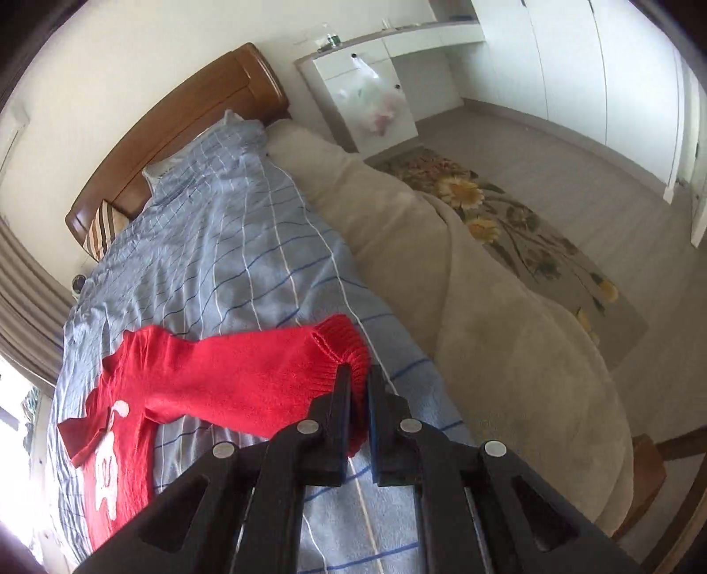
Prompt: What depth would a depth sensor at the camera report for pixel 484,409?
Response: 16.2 cm.

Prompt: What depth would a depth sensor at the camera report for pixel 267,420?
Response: 17.3 cm.

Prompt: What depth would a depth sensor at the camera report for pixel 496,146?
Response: 120.6 cm.

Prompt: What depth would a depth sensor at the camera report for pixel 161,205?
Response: 98.6 cm.

